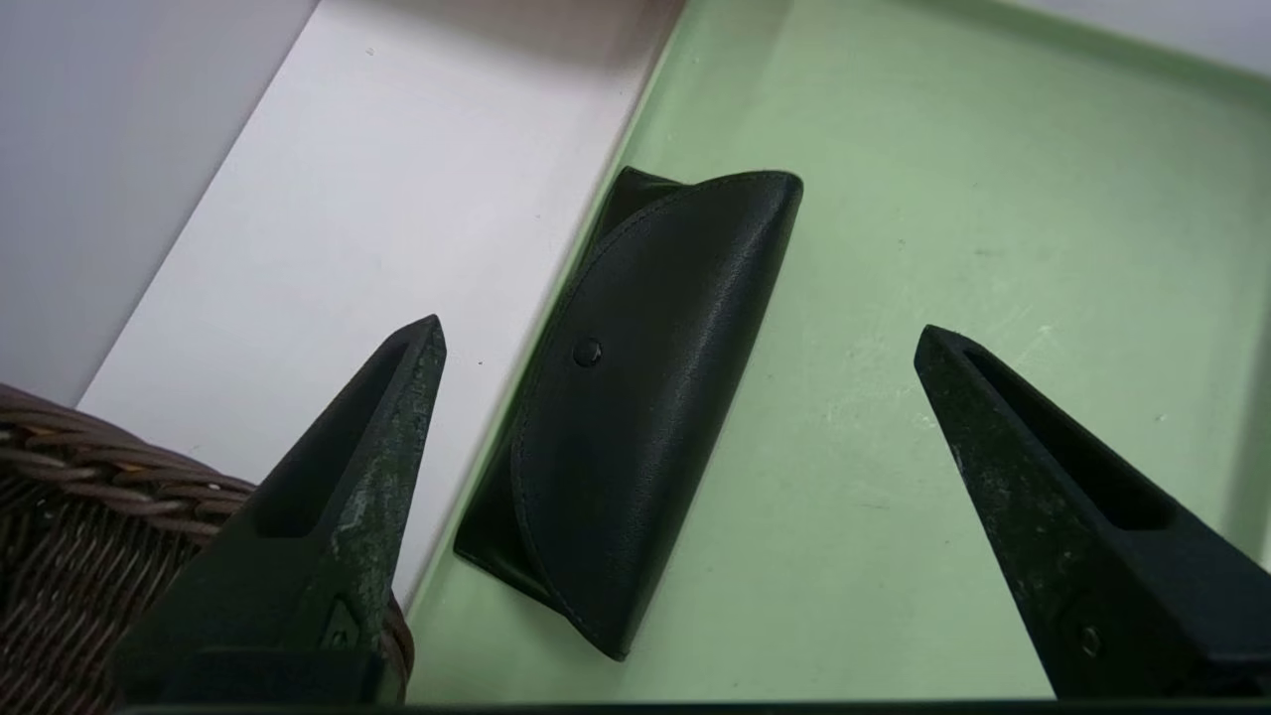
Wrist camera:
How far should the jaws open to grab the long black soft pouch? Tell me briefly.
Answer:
Best guess: 70 millimetres.
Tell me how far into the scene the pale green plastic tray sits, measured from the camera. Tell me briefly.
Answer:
263 millimetres, roughly.
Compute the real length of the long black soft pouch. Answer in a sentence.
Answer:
It's about 162 millimetres long.
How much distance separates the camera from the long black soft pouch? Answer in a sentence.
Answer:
It's 210 millimetres away.
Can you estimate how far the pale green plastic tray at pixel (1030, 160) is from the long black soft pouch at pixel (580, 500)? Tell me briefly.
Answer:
229 millimetres
